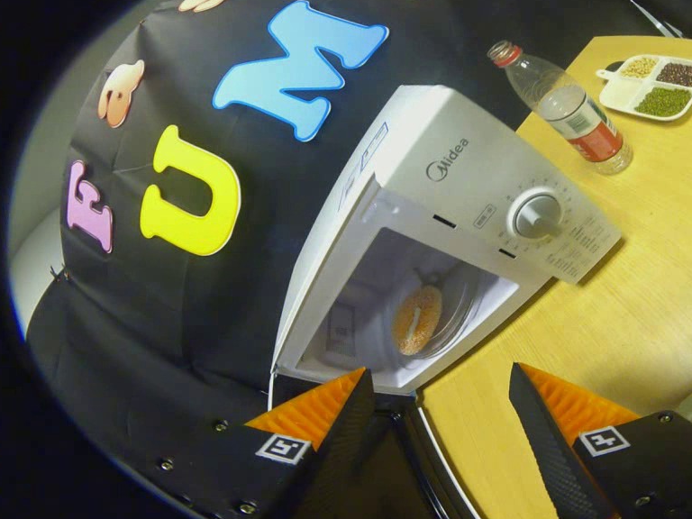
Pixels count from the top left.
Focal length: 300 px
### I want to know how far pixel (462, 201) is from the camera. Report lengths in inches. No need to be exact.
7 in

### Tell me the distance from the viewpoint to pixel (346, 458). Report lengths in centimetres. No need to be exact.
9 cm

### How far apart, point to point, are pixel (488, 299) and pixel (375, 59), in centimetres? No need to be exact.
54 cm

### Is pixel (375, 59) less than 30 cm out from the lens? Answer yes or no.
no

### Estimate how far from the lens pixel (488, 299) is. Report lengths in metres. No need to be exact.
0.29 m

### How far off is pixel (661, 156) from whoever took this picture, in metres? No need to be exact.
0.15 m

